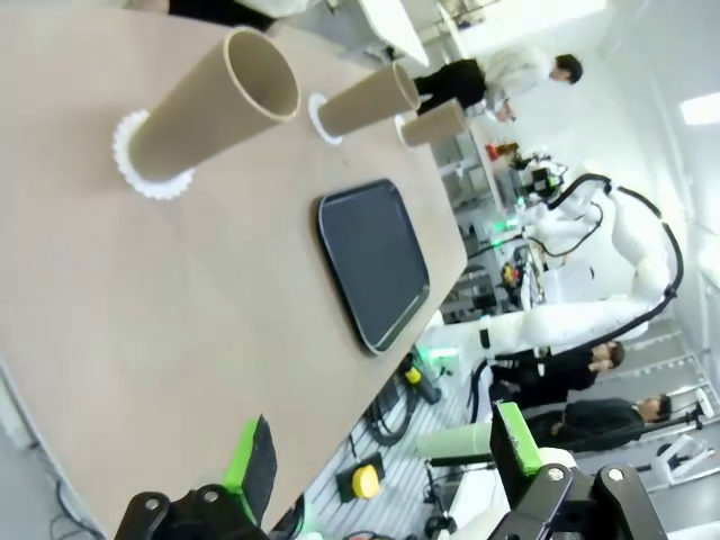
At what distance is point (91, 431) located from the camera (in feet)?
0.819

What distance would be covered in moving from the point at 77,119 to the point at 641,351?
4.920m

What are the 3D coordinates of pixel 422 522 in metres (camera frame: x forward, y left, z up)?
(0.930, -0.139, -0.590)

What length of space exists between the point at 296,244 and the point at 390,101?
27.1cm

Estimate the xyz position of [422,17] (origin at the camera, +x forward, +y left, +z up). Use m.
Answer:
(3.274, -0.521, 2.663)

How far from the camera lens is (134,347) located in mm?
303

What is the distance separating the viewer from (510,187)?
243.5 centimetres

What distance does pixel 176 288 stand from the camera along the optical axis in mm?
354

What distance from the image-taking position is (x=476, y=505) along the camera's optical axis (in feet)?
3.527

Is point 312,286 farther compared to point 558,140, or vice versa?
point 558,140

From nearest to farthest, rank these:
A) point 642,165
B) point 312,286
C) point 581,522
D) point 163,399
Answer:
point 581,522 < point 163,399 < point 312,286 < point 642,165

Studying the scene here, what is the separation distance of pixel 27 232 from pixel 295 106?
0.238 m

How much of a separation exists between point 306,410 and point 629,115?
505.2 centimetres

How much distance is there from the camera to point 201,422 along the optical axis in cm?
34.8

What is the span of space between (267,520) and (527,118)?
495.8 cm

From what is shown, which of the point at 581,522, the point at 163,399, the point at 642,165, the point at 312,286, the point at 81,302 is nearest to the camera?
the point at 581,522

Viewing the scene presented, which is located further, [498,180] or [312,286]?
[498,180]

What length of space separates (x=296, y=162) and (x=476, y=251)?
85.84 inches

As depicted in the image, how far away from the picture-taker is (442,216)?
1.110 metres

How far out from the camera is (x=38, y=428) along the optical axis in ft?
0.691

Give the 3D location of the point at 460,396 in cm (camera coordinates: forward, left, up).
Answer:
(135.7, -32.0, -35.8)

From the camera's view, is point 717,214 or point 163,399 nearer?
point 163,399

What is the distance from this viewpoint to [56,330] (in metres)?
0.242
